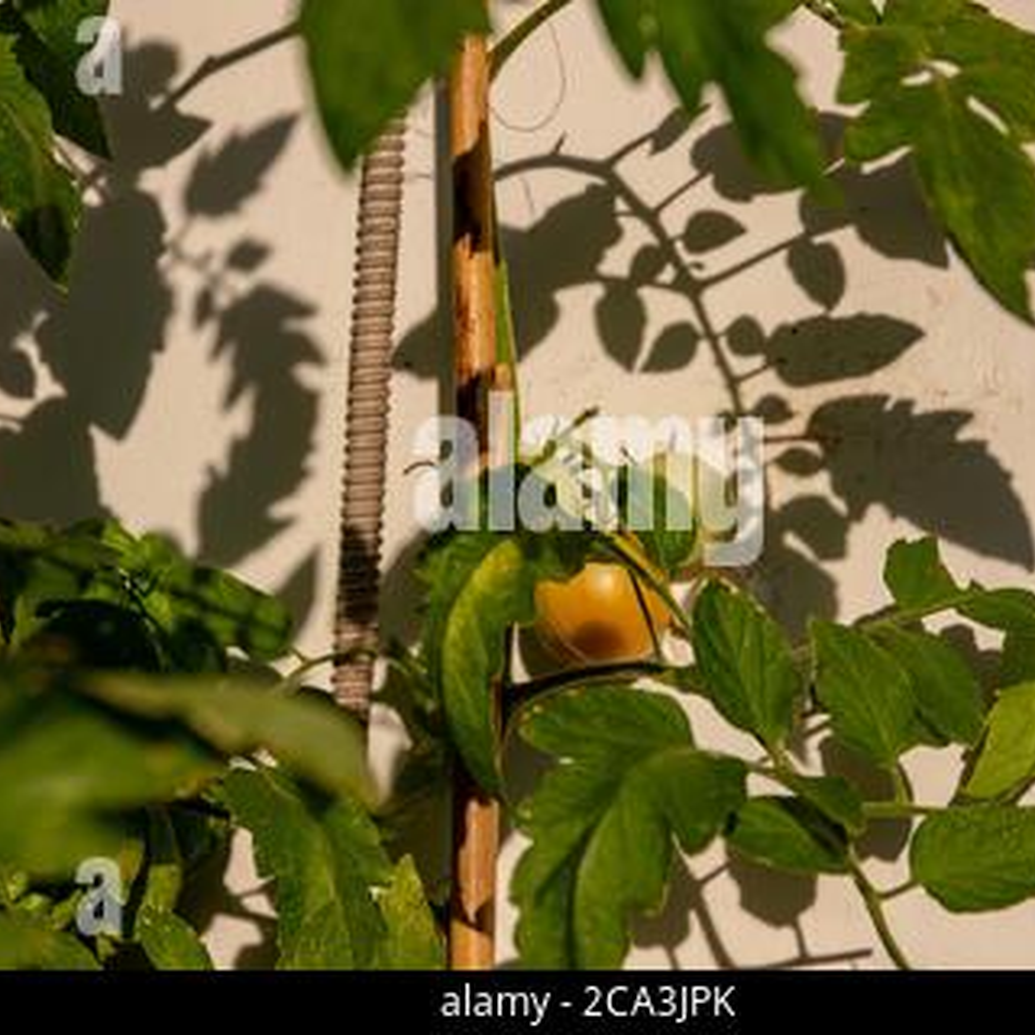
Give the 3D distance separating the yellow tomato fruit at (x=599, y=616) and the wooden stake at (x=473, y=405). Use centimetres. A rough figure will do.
I'd say 10 cm.
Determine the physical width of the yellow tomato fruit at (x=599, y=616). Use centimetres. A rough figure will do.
Approximately 5 cm.
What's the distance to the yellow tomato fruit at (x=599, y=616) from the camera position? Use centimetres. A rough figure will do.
The camera is 100 cm from the yellow tomato fruit at (x=599, y=616).
